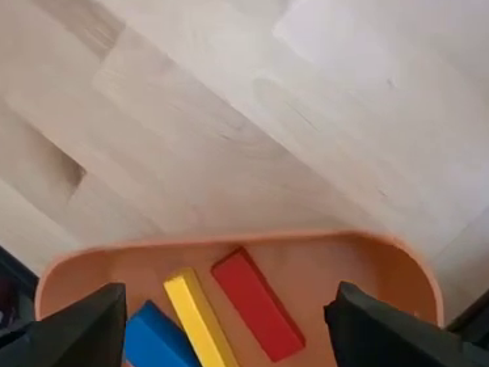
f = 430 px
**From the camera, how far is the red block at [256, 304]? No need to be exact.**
Close to 28 cm.

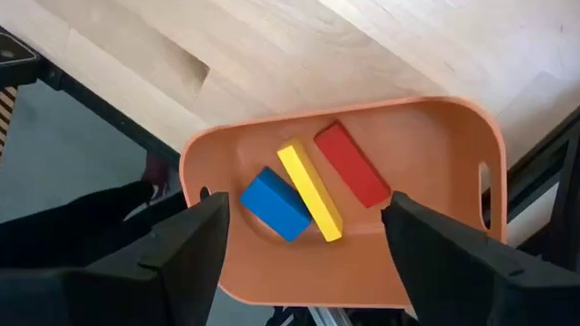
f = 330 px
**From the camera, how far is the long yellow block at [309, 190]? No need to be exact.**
Close to 27 cm.

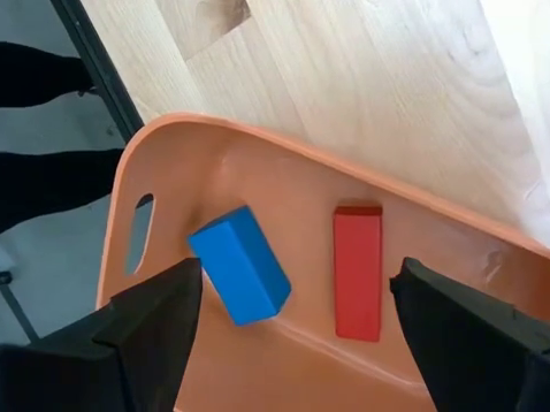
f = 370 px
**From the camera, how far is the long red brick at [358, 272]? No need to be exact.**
Close to 20 cm.

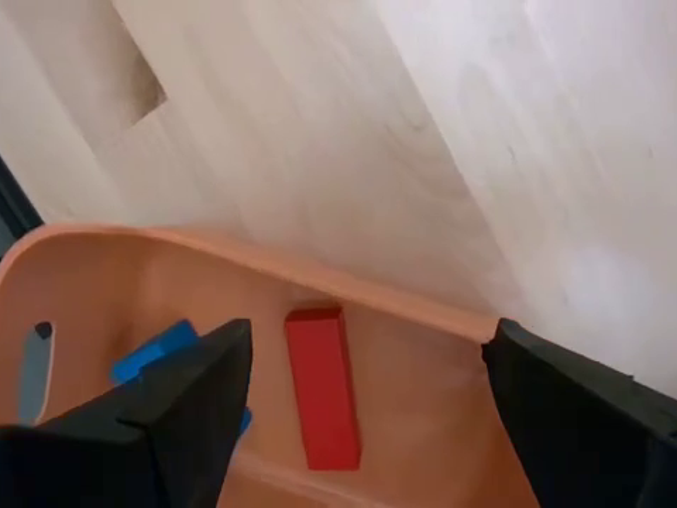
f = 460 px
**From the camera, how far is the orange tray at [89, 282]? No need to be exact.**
Close to 18 cm.

